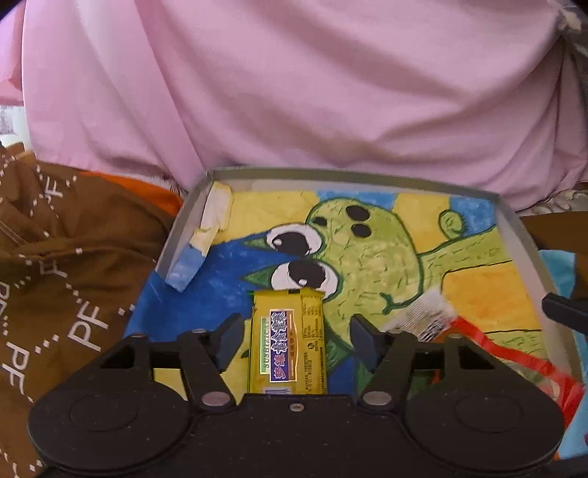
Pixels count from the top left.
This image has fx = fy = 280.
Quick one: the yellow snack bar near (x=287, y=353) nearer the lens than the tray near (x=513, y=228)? Yes.
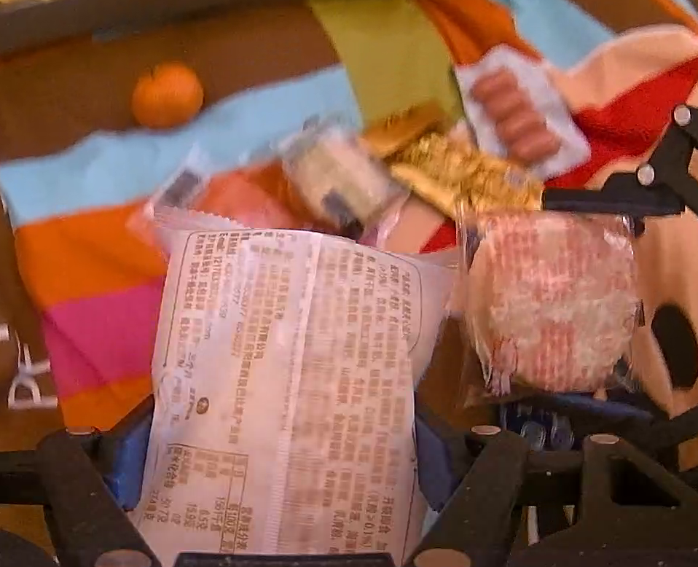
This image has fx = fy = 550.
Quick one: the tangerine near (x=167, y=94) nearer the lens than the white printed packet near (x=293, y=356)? No.
